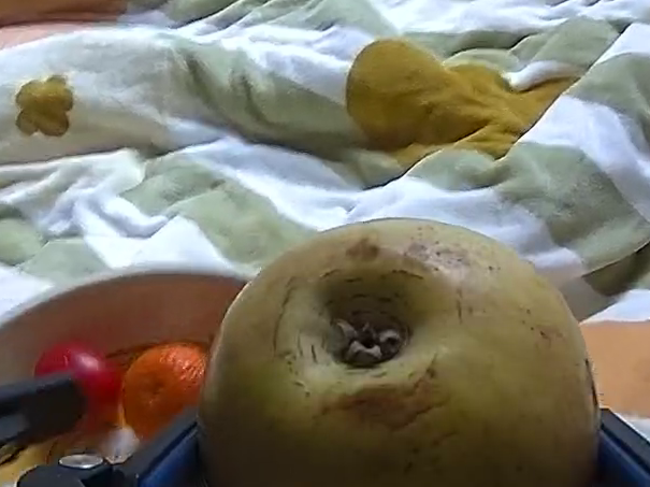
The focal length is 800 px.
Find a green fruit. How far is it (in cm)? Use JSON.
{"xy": [394, 397], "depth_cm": 9.8}
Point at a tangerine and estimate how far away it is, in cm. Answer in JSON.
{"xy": [162, 383], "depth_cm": 24.5}
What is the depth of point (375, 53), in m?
0.649
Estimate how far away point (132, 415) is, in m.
0.248
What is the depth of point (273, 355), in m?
0.106
